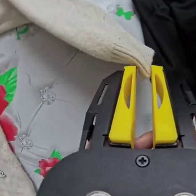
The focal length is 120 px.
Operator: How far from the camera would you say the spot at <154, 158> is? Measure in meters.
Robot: Approximately 0.05 m
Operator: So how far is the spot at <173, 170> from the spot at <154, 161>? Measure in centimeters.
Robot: Approximately 1 cm
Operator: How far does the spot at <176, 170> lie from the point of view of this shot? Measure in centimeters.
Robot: Approximately 4 cm
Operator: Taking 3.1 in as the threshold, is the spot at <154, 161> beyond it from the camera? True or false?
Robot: False
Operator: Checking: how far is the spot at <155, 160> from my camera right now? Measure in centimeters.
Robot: Approximately 5 cm
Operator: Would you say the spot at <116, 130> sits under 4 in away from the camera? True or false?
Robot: True
